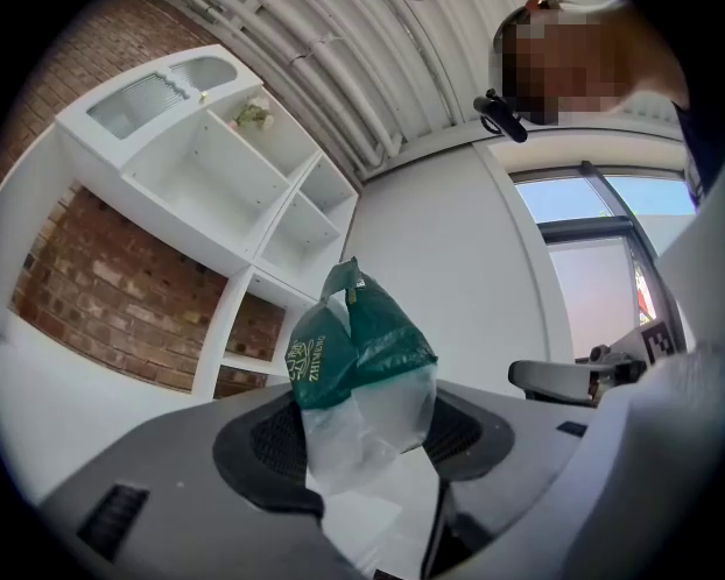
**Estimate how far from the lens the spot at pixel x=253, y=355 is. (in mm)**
around 709 millimetres

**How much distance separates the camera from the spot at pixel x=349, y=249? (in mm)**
around 1342 millimetres

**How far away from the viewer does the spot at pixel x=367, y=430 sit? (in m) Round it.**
around 0.07 metres

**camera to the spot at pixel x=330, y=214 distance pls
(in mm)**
around 951 millimetres

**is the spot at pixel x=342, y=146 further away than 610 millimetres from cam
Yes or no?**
yes

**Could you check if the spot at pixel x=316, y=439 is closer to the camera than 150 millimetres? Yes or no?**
yes

